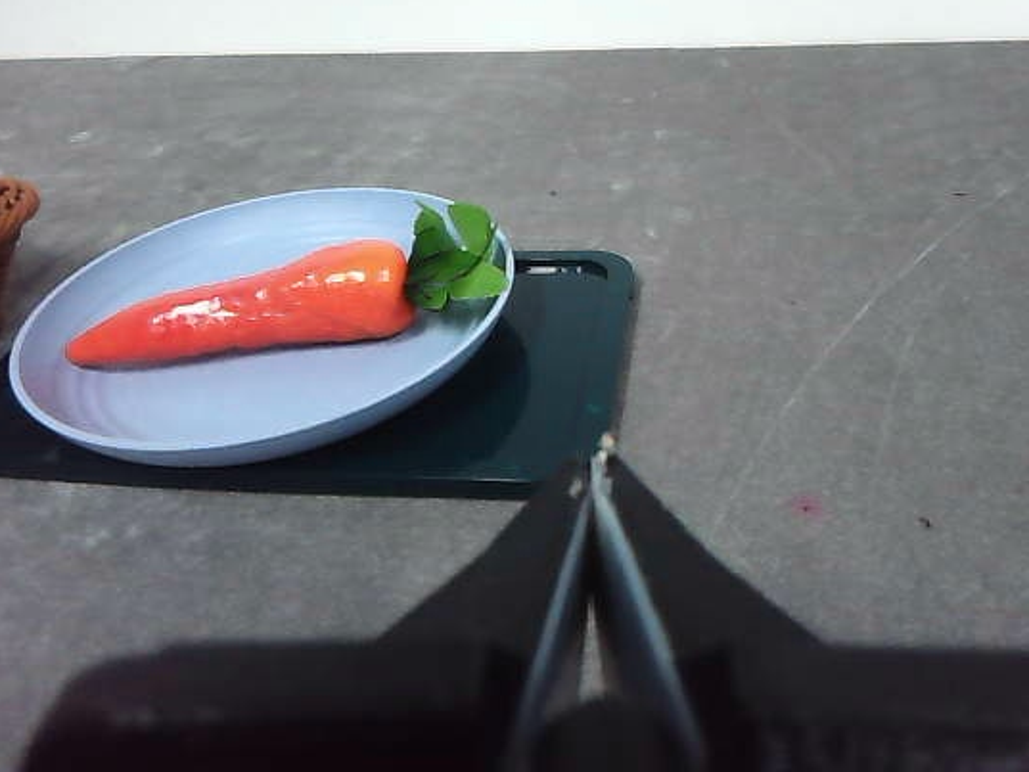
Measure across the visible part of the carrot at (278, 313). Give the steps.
True size ≈ 15.7 cm
Edge pixels: (121, 365), (491, 244)
Size in pixels = √((491 − 121)² + (365 − 244)²) = 389 px
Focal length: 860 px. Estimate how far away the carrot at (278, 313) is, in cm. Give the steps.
Distance = focal length × true size / size in pixels = 860 × 15.7 / 389 = 34.7 cm
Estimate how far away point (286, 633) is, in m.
0.257
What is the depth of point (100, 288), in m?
0.384
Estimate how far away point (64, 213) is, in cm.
51.7
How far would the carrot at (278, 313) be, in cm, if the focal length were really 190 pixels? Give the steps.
Distance = focal length × true size / size in pixels = 190 × 15.7 / 389 = 7.7 cm
